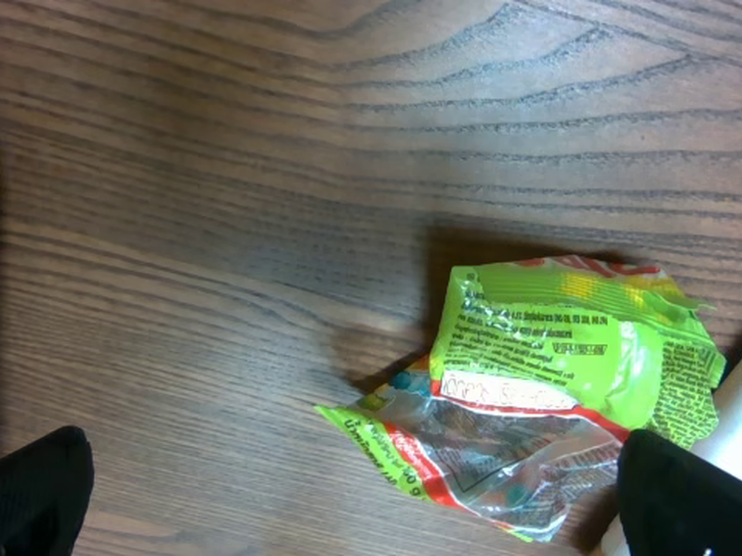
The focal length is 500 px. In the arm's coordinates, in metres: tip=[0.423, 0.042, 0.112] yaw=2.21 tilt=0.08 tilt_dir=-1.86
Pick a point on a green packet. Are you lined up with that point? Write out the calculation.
Green packet: at (574, 339)
Going straight down, the gripper lands at: (361, 250)
Gap right in the picture ≈ 0.070 m
Gap up in the picture ≈ -0.010 m
Picture right, in the arm's axes = (cos(yaw), sin(yaw)) = (cos(2.21), sin(2.21)) = (-0.597, 0.803)
Picture up, in the arm's axes = (-sin(yaw), cos(yaw)) = (-0.803, -0.597)
Move = gap right · picture right + gap up · picture up = 0.070 · (-0.597, 0.803) + (-0.010) · (-0.803, -0.597) = (-0.034, 0.062) m
New position = tip + move = (0.423, 0.042) + (-0.034, 0.062) = (0.389, 0.104) m
Distance to move = √((-0.034)² + 0.062²) = 0.071 m
Lined up (within 0.02 m)? 0.071 ≥ 0.02, so no
